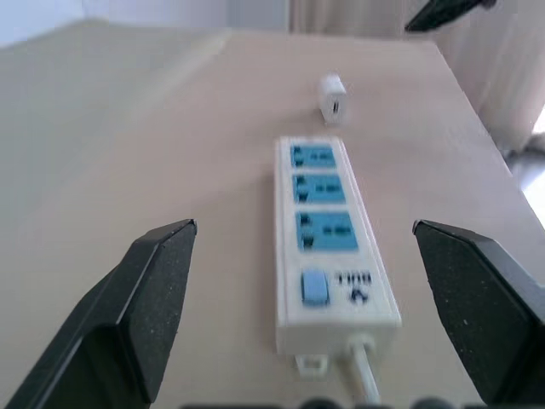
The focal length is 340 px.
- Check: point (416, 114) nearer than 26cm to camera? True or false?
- False
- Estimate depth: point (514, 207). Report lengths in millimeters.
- 269mm
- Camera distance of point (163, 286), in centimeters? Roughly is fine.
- 8cm
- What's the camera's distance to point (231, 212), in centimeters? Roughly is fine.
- 26cm
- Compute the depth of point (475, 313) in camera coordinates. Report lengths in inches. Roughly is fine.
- 3in
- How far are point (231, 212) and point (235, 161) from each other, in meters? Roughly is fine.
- 0.07m
